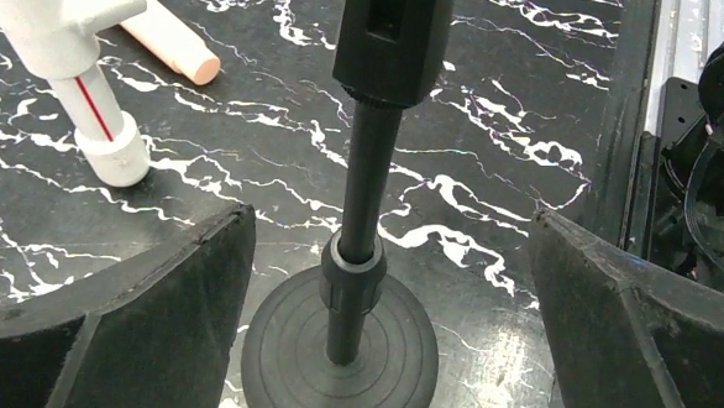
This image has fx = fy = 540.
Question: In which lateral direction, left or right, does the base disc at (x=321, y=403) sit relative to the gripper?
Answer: Hmm, left.

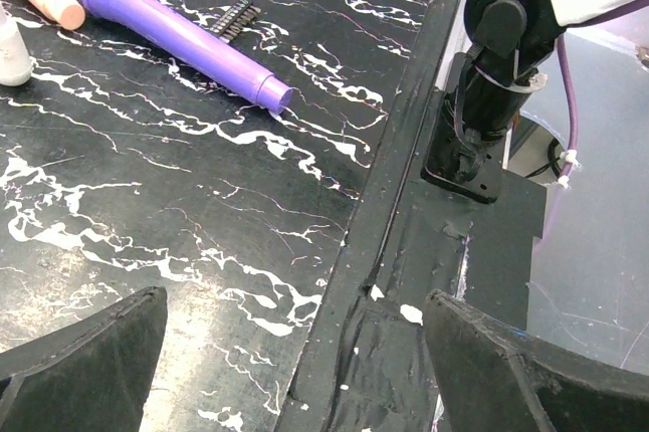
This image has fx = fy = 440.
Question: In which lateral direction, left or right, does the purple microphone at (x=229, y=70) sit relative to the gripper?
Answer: Hmm, left.

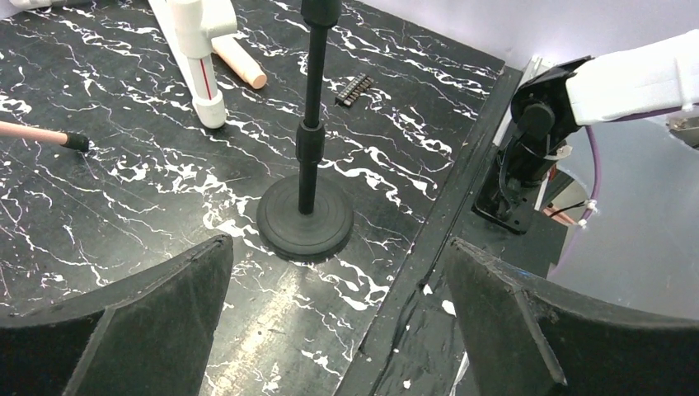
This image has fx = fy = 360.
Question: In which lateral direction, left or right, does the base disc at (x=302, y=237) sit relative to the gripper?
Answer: Hmm, left.

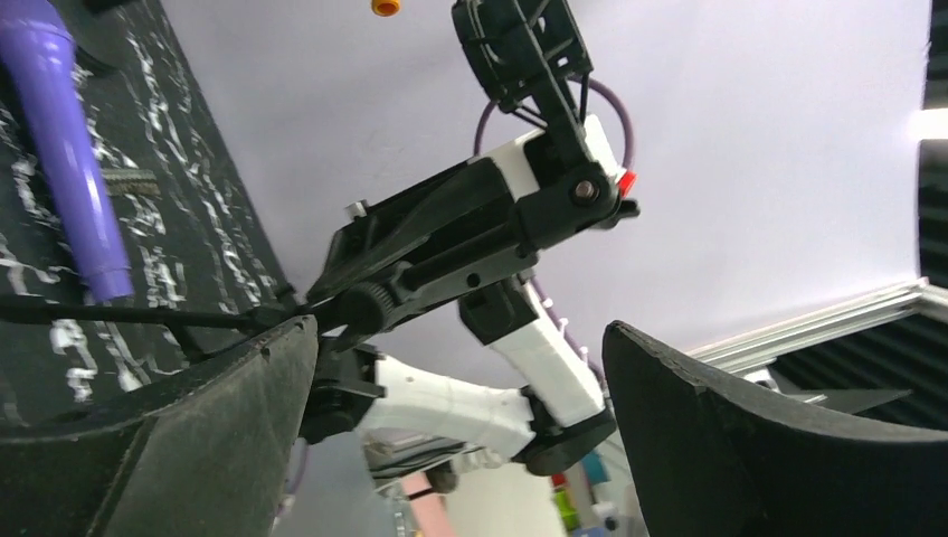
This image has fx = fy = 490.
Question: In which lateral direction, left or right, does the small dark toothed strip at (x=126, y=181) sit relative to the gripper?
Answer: Hmm, left.

